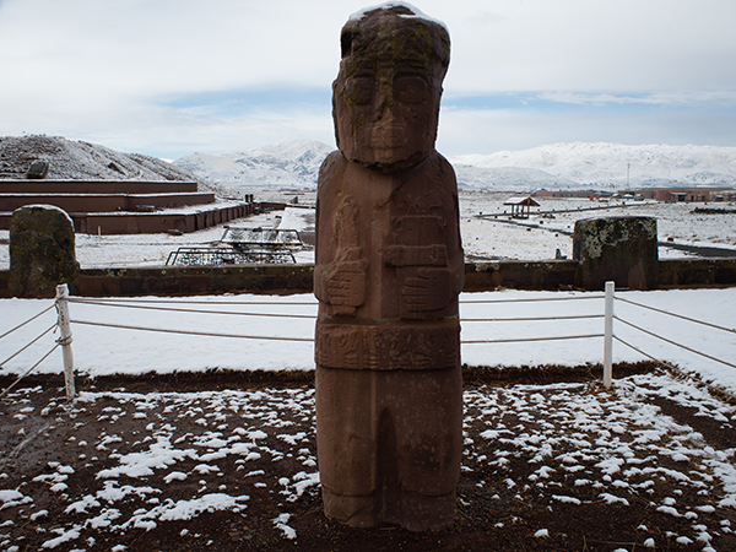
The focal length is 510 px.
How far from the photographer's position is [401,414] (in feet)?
9.37

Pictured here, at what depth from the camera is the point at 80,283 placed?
24.9 ft

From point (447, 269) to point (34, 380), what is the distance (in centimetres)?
469

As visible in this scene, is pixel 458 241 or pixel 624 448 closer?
pixel 458 241

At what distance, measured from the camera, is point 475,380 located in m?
5.40

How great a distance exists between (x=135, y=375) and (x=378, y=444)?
11.4 feet

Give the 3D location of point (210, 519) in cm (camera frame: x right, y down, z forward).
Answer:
(-95, 147, 307)

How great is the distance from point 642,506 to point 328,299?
7.72ft

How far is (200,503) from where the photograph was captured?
321cm

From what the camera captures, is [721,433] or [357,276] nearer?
[357,276]

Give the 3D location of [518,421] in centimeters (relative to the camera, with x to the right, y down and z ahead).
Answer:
(129, 125, 444)

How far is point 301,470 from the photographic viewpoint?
3653mm

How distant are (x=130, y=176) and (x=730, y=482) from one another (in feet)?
121

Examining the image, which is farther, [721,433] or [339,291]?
[721,433]

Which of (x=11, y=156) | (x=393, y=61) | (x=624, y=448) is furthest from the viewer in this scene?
(x=11, y=156)

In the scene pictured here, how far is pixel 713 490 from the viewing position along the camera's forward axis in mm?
3387

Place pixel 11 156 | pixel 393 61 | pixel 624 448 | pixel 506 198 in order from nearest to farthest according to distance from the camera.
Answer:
pixel 393 61 → pixel 624 448 → pixel 11 156 → pixel 506 198

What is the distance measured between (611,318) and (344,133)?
341 cm

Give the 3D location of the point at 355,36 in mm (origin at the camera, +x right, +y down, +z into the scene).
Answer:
(-69, -1268, 2712)

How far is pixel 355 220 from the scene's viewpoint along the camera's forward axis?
2.90 metres

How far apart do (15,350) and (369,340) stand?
195 inches

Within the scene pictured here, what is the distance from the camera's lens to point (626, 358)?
564cm

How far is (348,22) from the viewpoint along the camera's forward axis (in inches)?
108
